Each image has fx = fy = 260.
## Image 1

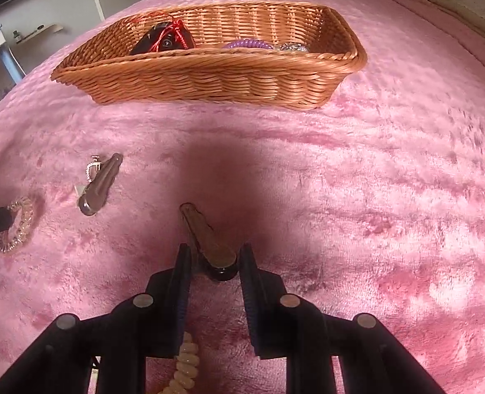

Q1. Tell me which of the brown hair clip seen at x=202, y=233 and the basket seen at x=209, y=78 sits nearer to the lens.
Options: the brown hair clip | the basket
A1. the brown hair clip

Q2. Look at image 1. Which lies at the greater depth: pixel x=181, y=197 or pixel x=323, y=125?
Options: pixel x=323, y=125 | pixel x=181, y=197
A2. pixel x=323, y=125

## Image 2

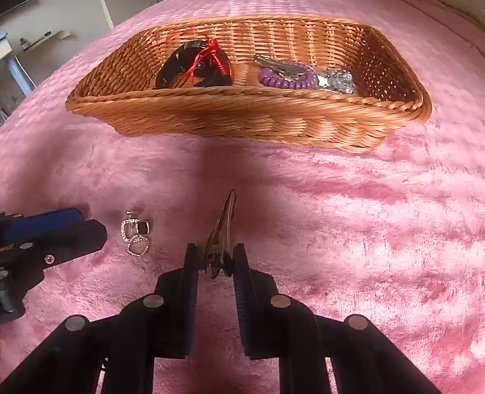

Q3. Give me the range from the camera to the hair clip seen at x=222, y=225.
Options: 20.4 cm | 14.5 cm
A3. 14.5 cm

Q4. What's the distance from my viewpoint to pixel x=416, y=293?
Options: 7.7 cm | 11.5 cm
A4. 11.5 cm

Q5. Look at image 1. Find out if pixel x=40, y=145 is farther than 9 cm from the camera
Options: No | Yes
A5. Yes

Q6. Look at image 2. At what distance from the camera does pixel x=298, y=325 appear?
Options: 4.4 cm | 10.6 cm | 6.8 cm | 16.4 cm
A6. 6.8 cm

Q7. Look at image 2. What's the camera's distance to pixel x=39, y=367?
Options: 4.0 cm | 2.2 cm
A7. 4.0 cm

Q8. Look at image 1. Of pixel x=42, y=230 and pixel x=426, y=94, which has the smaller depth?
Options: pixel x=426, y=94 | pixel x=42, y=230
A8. pixel x=42, y=230

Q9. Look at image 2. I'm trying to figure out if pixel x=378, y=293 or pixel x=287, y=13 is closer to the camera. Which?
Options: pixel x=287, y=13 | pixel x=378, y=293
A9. pixel x=378, y=293

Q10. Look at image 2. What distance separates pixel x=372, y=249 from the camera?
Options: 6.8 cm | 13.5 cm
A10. 13.5 cm

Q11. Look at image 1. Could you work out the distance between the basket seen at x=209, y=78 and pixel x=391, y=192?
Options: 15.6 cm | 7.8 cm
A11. 15.6 cm

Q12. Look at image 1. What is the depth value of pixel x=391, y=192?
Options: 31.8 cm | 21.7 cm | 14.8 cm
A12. 14.8 cm

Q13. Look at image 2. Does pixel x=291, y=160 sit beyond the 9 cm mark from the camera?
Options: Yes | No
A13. Yes

